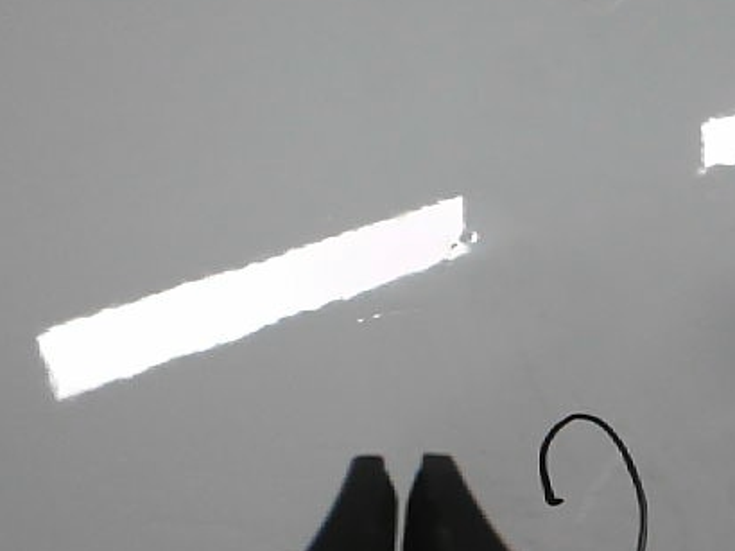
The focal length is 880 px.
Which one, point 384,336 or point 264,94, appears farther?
point 264,94

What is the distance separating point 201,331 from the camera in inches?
12.71

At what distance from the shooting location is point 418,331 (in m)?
0.342

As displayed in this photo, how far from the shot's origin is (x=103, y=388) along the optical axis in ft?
0.999

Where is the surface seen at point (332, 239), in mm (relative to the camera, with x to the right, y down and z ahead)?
(-14, -14, 355)

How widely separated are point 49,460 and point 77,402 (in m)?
0.021

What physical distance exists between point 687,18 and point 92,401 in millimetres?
372

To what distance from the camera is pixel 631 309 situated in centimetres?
37.0

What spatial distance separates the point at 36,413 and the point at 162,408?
3.9cm

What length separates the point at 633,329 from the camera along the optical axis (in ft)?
1.197

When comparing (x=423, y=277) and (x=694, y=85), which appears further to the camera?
(x=694, y=85)

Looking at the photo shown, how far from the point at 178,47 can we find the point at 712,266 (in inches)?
10.10

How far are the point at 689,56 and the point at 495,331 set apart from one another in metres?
0.218

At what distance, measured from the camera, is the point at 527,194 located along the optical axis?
0.390m

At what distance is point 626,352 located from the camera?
35.8cm

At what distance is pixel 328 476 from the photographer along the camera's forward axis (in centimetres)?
30.5

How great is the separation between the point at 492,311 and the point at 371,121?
0.104 meters

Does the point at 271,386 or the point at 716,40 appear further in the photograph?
the point at 716,40

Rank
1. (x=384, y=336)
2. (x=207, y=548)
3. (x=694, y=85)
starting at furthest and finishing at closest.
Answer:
1. (x=694, y=85)
2. (x=384, y=336)
3. (x=207, y=548)

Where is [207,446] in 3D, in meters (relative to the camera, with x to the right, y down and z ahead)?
(-0.054, 0.058, 0.302)

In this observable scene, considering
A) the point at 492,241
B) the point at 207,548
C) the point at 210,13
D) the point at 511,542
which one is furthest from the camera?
the point at 210,13

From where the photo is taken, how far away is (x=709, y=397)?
1.167 feet

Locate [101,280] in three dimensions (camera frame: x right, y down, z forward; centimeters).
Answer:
(-9.6, 0.2, 32.5)
